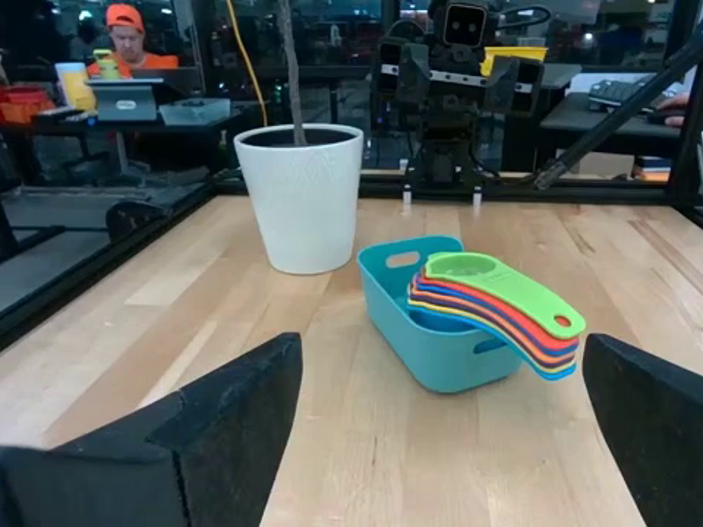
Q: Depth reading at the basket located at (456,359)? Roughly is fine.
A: Its depth is about 32 centimetres.
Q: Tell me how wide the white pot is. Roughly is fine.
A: Close to 11 centimetres.
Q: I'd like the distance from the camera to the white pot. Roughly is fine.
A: I'd say 45 centimetres.
